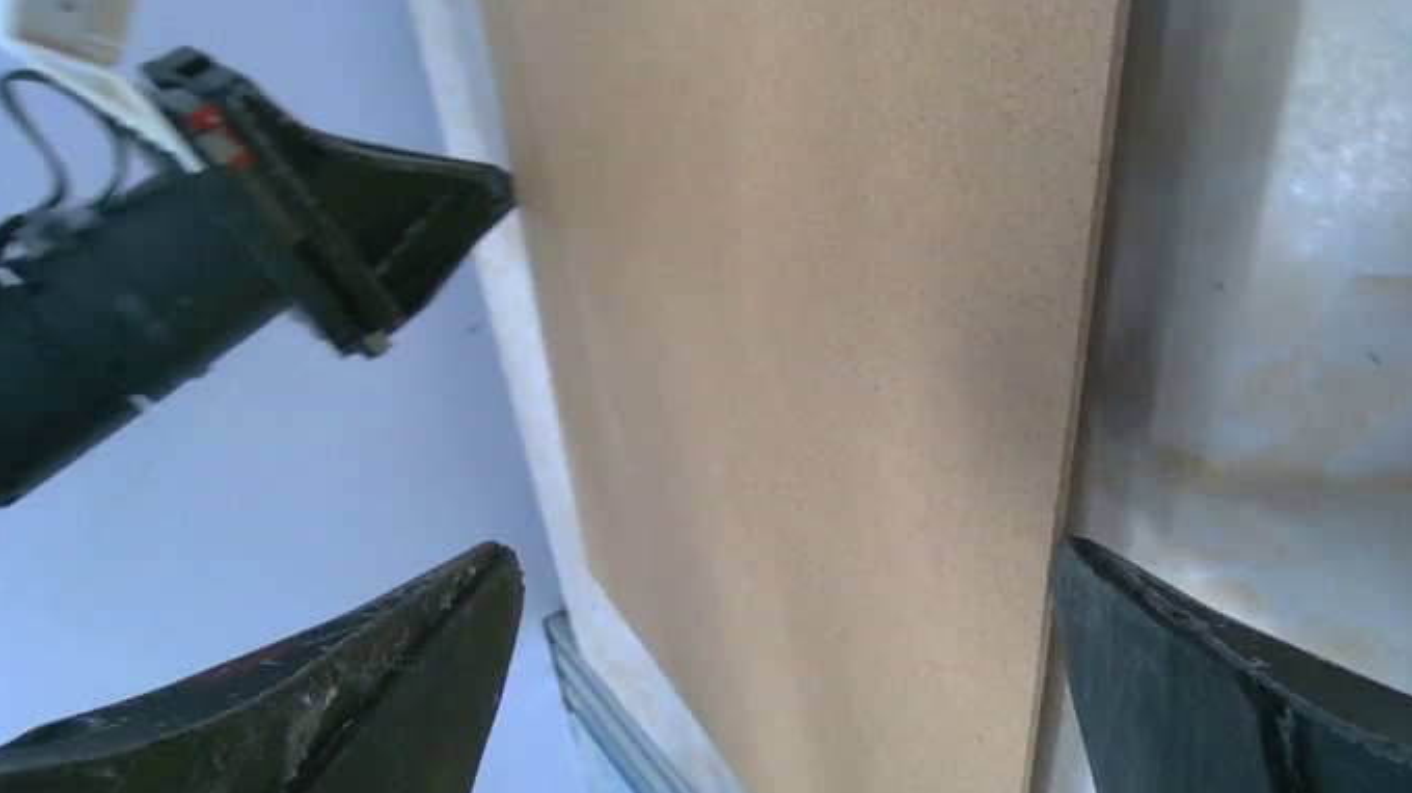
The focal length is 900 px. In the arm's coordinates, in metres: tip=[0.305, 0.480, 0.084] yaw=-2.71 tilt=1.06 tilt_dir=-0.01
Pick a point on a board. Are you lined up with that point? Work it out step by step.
Board: at (810, 106)
Where the gripper would land if it went straight down: (1016, 474)
Gap right in the image ≈ -0.066 m
Gap up in the image ≈ 0.060 m
Image right, in the arm's axes = (cos(yaw), sin(yaw)) = (cos(-2.71), sin(-2.71)) = (-0.908, -0.418)
Image up, in the arm's axes = (-sin(yaw), cos(yaw)) = (0.418, -0.908)
Move = gap right × image right + gap up × image up = -0.066 × (-0.908, -0.418) + 0.060 × (0.418, -0.908) = (0.085, -0.027) m
Target = tip + move = (0.305, 0.480) + (0.085, -0.027) = (0.390, 0.453) m
Length of the move = √(0.085² + (-0.027)²) = 0.089 m
Lined up (within 0.02 m)? 0.089 ≥ 0.02, so no
